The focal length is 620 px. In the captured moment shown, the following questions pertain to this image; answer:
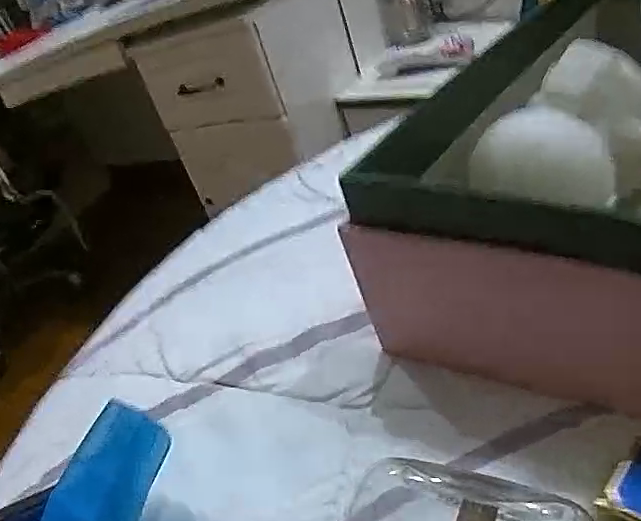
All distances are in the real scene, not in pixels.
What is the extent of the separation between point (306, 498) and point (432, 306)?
0.059 metres

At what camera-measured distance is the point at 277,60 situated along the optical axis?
1014 mm

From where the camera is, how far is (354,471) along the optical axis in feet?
0.492

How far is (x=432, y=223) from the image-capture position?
144 mm

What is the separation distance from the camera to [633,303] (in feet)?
0.390

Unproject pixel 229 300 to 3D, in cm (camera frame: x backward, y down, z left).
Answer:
(-22.4, 1.4, 3.3)

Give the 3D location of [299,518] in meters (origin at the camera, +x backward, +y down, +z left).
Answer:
(-0.143, 0.063, 0.007)

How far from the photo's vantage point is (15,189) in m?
1.558

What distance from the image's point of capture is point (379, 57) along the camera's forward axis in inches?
49.52

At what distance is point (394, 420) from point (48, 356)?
1.673 m

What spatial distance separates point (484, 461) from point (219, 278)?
0.437ft

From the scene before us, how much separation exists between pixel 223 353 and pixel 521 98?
0.144 metres

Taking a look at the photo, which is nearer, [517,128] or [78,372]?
[517,128]

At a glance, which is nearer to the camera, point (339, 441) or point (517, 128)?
point (339, 441)

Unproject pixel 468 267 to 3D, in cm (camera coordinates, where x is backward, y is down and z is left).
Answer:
(-14.3, 0.1, -3.5)

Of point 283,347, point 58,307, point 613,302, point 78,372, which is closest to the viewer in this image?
point 613,302

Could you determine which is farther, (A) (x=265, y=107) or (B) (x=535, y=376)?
(A) (x=265, y=107)

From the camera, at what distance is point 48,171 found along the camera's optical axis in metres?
1.801

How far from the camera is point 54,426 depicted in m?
0.206

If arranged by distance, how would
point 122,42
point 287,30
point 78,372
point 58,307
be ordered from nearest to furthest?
1. point 78,372
2. point 287,30
3. point 122,42
4. point 58,307

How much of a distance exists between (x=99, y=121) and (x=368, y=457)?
2.407m

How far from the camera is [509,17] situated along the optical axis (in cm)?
123.8
